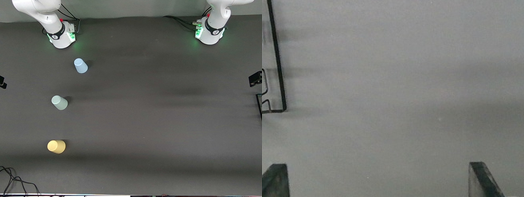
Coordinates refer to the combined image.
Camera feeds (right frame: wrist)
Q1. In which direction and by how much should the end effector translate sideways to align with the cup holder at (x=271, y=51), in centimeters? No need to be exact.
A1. Roughly 22 centimeters to the left for the cup holder at (x=271, y=51).

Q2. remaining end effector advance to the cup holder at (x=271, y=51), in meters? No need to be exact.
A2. Roughly 0.39 meters.

